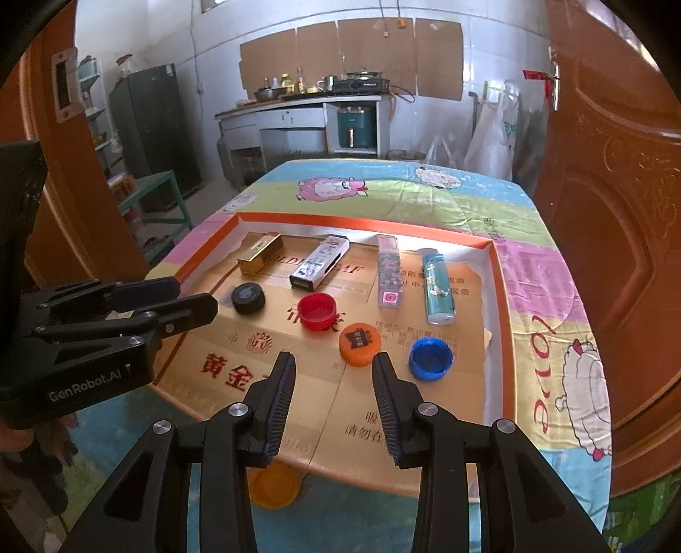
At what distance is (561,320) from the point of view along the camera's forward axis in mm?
188

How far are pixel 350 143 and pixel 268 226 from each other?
149.7 cm

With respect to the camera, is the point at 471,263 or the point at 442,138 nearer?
the point at 471,263

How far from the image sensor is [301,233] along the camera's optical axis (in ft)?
0.98

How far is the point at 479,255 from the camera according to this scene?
236 mm

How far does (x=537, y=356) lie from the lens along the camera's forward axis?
0.549ft

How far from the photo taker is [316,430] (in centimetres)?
15.2

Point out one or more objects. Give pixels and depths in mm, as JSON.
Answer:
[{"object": "orange disc", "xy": [273, 485], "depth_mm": 121}, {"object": "orange cap", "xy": [360, 338], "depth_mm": 180}]

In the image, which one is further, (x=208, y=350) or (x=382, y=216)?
(x=382, y=216)

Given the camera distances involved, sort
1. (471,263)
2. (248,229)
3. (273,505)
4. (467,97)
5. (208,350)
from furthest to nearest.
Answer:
(467,97)
(248,229)
(471,263)
(208,350)
(273,505)

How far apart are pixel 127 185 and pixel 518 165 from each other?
217.2cm

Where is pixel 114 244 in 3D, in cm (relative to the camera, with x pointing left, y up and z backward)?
(27.9, 5.9, -23.9)

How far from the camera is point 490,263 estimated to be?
22.1 centimetres

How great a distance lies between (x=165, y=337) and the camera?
113mm

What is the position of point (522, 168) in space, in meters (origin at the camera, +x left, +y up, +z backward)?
(-1.031, 0.681, -1.063)

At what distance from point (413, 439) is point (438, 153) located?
1260 millimetres

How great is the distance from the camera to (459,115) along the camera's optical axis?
1.40 meters

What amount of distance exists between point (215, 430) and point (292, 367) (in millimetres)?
49
